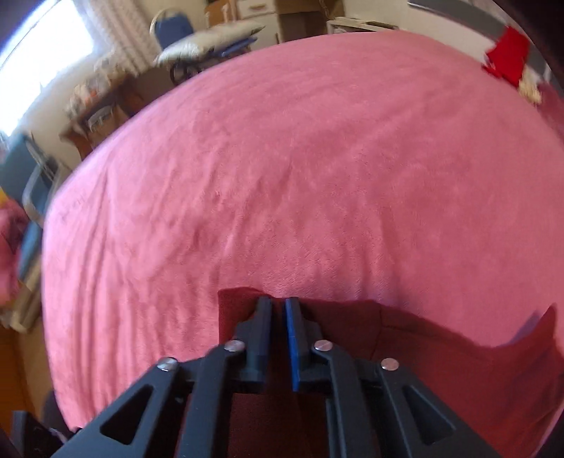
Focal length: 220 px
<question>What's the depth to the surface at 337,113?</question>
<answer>0.221 m</answer>
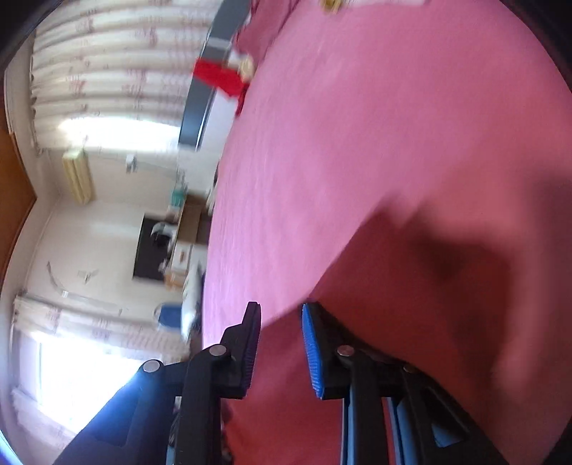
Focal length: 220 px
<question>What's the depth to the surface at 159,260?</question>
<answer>2.158 m</answer>
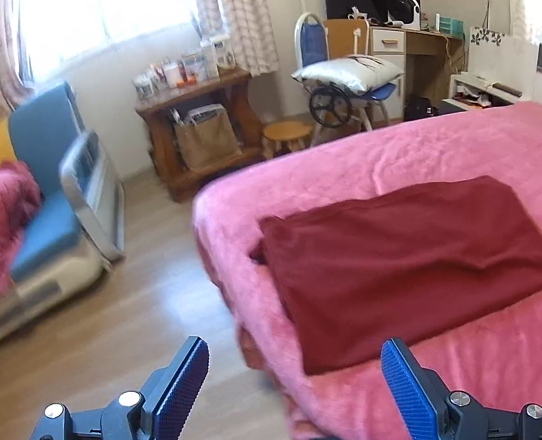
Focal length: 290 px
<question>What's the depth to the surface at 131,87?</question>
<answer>1.437 m</answer>
